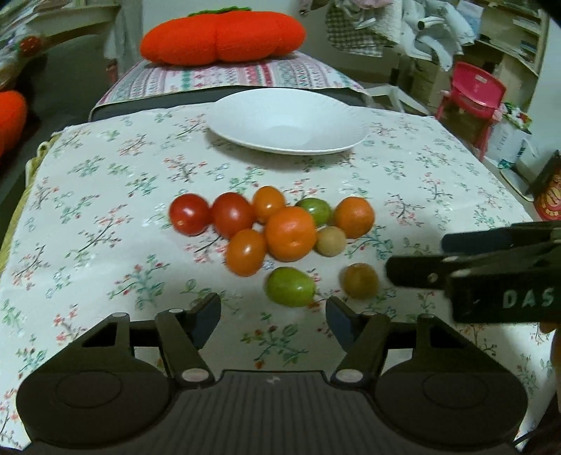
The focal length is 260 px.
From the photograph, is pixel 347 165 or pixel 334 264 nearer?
pixel 334 264

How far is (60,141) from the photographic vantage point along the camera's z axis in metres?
0.285

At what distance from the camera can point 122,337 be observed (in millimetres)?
72

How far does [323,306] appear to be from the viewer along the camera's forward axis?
186mm

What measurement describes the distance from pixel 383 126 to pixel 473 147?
1.333 meters

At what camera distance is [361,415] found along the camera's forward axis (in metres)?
0.045

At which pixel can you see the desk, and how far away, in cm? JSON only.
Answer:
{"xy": [105, 210], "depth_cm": 23.7}

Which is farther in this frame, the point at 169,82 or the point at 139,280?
the point at 169,82

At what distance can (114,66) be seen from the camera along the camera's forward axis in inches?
47.79

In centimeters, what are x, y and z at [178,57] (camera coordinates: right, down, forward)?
(-17.4, -33.7, 37.4)

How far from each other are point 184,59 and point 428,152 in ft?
1.536

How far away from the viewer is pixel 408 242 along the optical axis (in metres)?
0.231

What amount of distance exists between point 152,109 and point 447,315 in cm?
48.4

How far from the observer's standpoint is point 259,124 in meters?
0.350

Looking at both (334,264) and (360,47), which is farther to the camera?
(360,47)

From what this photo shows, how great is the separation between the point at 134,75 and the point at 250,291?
0.523m

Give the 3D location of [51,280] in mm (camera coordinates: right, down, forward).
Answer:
(-203, 38, 173)

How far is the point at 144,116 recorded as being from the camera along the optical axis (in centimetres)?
35.3
